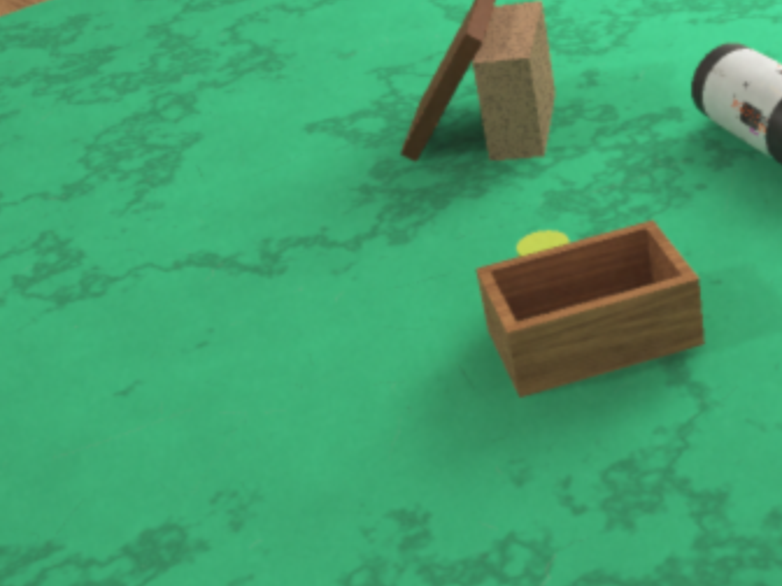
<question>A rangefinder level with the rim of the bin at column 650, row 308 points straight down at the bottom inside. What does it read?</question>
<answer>Approximately 1.3 inches.</answer>
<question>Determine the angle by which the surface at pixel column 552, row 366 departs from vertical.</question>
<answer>Approximately 0 degrees.</answer>
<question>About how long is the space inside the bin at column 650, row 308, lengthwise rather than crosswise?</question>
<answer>Approximately 3.4 inches.</answer>
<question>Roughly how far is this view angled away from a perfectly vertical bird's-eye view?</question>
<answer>Approximately 58 degrees.</answer>
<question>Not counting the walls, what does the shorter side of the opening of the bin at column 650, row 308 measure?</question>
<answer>Approximately 2.0 inches.</answer>
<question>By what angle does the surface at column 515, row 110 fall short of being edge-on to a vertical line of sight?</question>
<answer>Approximately 0 degrees.</answer>
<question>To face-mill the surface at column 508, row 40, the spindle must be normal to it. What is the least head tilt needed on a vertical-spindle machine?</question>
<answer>Approximately 0 degrees.</answer>
